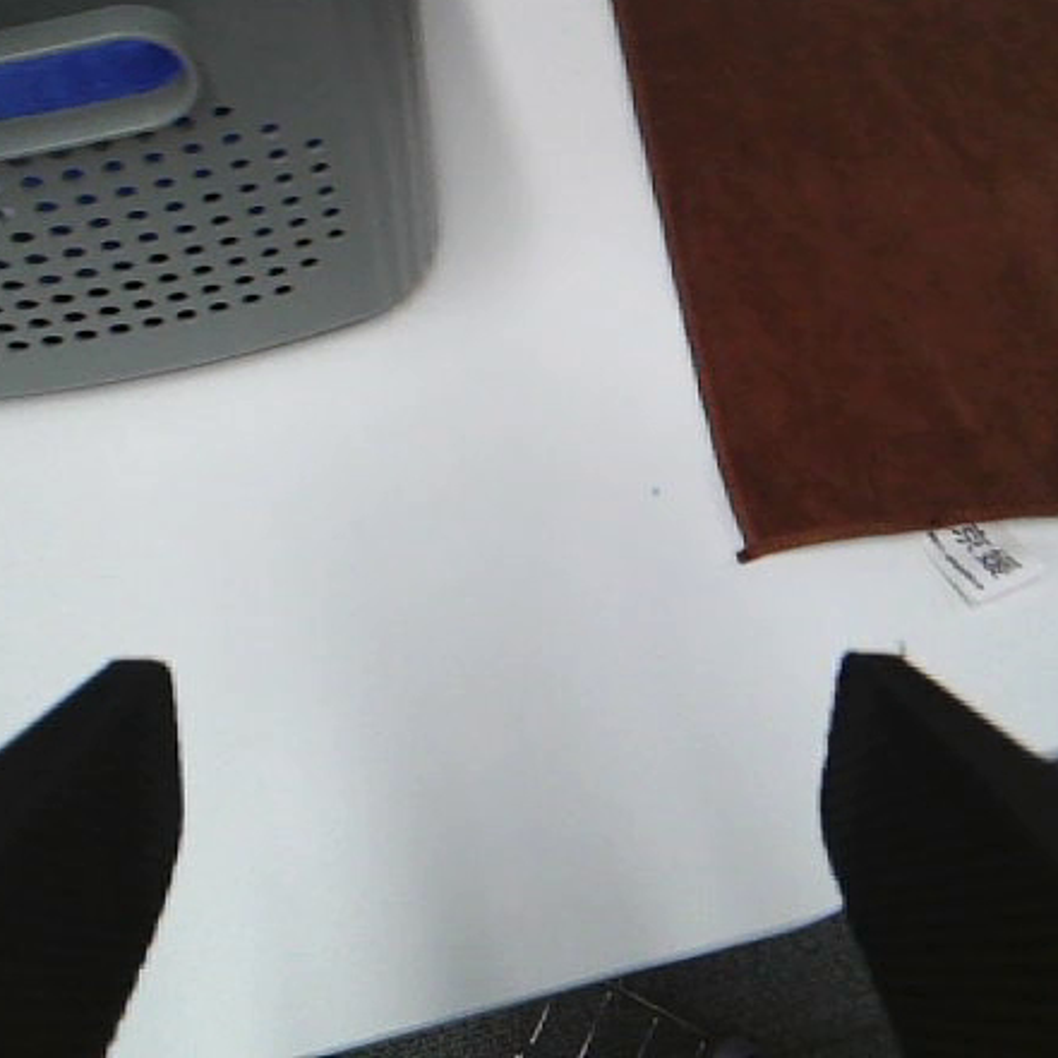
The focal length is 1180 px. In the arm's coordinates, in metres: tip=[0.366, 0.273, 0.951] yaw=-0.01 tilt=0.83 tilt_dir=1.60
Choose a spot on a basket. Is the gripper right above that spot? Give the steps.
Basket: pixel (75, 267)
Spot straight below the gripper: (509, 917)
Error right in the picture ≈ -0.120 m
Error up in the picture ≈ 0.163 m
Picture right, in the arm's axes = (cos(yaw), sin(yaw)) = (cos(-0.01), sin(-0.01)) = (1.000, -0.010)
Picture up, in the arm's axes = (-sin(yaw), cos(yaw)) = (0.010, 1.000)
Move = error right × picture right + error up × picture up = -0.120 × (1.000, -0.010) + 0.163 × (0.010, 1.000) = (-0.118, 0.164) m
Target = tip + move = (0.366, 0.273) + (-0.118, 0.164) = (0.248, 0.437) m
Length of the move = √((-0.118)² + 0.164²) = 0.202 m
Lined up (within 0.02 m)? 0.202 ≥ 0.02, so no
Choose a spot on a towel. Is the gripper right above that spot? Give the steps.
Towel: pixel (960, 221)
Spot straight below the gripper: (509, 917)
Error right in the picture ≈ 0.161 m
Error up in the picture ≈ 0.232 m
Picture right, in the arm's axes = (cos(yaw), sin(yaw)) = (cos(-0.01), sin(-0.01)) = (1.000, -0.010)
Picture up, in the arm's axes = (-sin(yaw), cos(yaw)) = (0.010, 1.000)
Move = error right × picture right + error up × picture up = 0.161 × (1.000, -0.010) + 0.232 × (0.010, 1.000) = (0.163, 0.230) m
Target = tip + move = (0.366, 0.273) + (0.163, 0.230) = (0.529, 0.503) m
Length of the move = √(0.163² + 0.230²) = 0.282 m
Lined up (within 0.02 m)? 0.282 ≥ 0.02, so no
